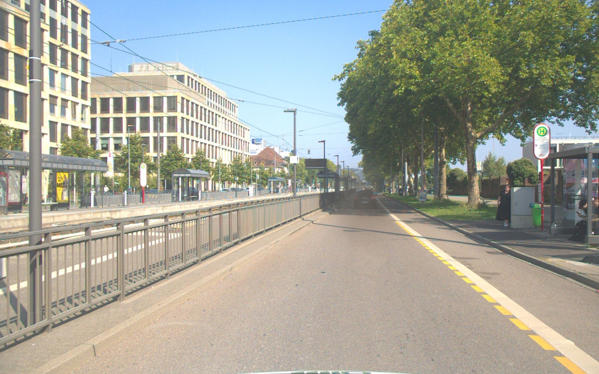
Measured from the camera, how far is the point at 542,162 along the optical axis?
17.4 meters

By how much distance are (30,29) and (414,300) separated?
5590 millimetres

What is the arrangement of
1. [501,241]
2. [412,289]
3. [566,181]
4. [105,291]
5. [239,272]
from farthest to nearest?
[566,181] → [501,241] → [239,272] → [412,289] → [105,291]

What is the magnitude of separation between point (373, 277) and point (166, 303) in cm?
405

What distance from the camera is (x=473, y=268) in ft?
33.4

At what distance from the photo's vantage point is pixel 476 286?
8.30 m

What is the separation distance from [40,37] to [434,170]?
4900 cm

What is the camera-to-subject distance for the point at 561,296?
765 cm

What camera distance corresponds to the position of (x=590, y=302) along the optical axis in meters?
7.32

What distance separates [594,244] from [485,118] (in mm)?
31040

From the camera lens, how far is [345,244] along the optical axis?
46.0 feet

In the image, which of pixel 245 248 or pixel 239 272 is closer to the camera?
pixel 239 272

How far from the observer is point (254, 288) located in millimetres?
7730

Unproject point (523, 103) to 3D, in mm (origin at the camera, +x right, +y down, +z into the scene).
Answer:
(13776, -4860, 31728)

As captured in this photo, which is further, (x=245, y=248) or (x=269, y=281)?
(x=245, y=248)

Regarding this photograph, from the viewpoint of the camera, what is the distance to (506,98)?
1328 inches

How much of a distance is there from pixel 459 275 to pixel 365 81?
21.5m

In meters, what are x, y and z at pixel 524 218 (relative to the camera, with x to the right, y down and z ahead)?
(8.16, 1.23, 18.70)

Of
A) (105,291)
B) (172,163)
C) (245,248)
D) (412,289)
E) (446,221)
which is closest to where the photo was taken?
(105,291)

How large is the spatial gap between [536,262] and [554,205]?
4.86 meters

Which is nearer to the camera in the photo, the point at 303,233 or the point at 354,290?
the point at 354,290

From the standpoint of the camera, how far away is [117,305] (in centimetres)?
608

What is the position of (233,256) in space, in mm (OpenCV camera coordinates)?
(-1454, 1411, 10286)
